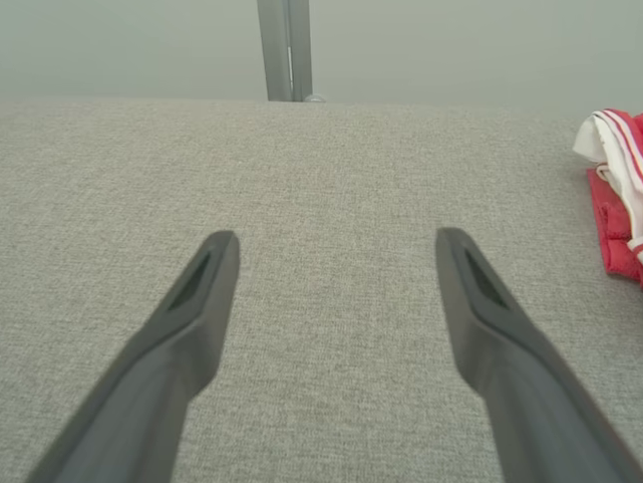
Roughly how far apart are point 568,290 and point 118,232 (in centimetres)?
24.2

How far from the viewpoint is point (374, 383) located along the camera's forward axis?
0.207 m

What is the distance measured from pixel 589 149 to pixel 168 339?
28.4cm

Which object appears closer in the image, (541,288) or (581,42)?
(541,288)

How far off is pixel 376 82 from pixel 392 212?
1.456ft

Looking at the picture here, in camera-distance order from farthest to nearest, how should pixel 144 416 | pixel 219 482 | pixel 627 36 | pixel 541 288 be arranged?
1. pixel 627 36
2. pixel 541 288
3. pixel 219 482
4. pixel 144 416

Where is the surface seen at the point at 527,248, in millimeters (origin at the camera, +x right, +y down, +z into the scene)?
(108, 4, 261)

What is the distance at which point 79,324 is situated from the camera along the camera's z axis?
239 mm

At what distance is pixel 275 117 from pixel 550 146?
0.203m

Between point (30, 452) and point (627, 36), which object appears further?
point (627, 36)

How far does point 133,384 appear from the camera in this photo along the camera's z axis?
0.240 feet

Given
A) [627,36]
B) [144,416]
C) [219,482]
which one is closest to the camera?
[144,416]

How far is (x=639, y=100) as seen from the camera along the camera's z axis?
24.75 inches

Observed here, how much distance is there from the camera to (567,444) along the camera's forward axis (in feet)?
0.216

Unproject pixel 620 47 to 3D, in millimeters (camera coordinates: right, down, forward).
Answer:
(369, -239, 591)

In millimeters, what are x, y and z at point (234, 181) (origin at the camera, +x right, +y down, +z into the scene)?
(-57, -38, 315)

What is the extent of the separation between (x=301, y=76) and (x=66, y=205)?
45.0 cm

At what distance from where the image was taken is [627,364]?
0.209 metres

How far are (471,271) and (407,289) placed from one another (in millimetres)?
145

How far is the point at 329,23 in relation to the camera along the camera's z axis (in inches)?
24.92

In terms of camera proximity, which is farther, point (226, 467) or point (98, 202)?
point (98, 202)

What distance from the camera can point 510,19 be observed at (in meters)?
0.594

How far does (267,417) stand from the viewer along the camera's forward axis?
200mm
